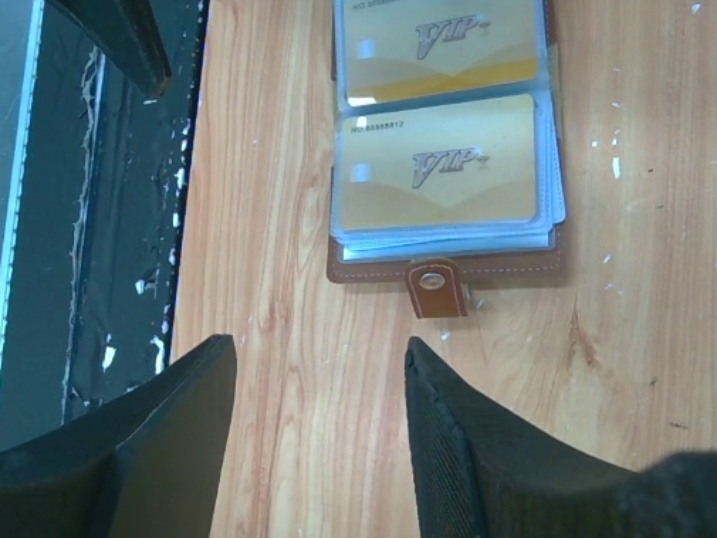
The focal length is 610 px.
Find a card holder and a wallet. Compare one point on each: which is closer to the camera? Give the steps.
Card holder: pixel (491, 66), depth ~ 26.1 cm
Wallet: pixel (438, 276), depth ~ 23.5 cm
Comparison: 23.5 < 26.1
Closer to the camera: wallet
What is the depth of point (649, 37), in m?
0.250
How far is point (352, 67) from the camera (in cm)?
28.7
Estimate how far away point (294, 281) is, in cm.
30.3
